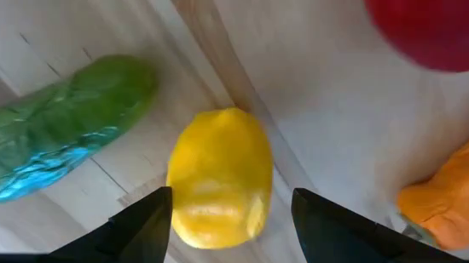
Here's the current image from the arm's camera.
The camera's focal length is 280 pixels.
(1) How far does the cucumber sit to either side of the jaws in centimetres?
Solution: 7.8cm to the left
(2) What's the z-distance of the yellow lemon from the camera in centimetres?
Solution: about 10.3cm
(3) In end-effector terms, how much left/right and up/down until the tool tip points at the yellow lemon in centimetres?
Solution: 0.7cm to the left, then 1.2cm up
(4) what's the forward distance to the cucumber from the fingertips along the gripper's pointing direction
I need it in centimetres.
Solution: about 0.5cm
